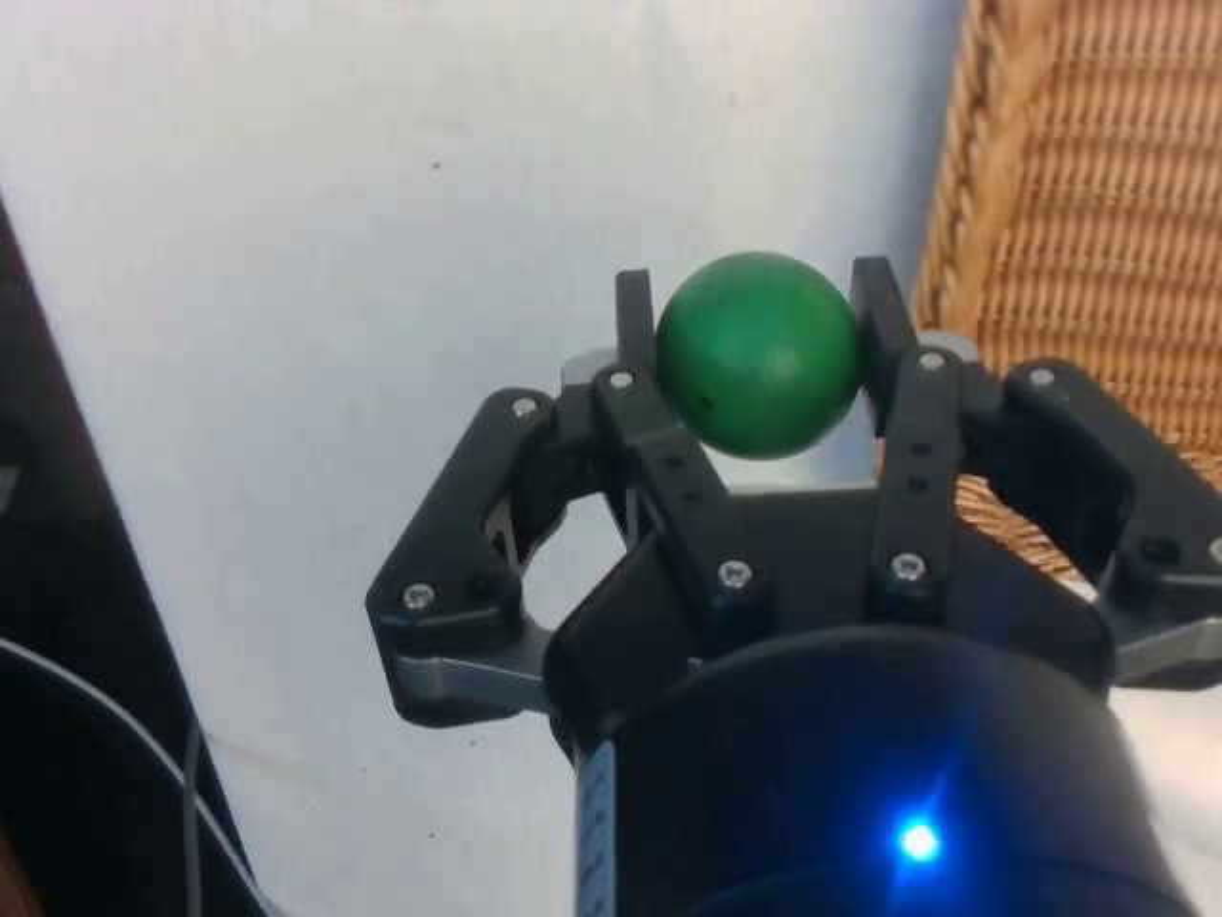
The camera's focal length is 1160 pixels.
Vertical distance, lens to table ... 42.1 cm
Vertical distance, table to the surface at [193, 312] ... 0.0 cm
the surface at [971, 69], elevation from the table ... 5.9 cm
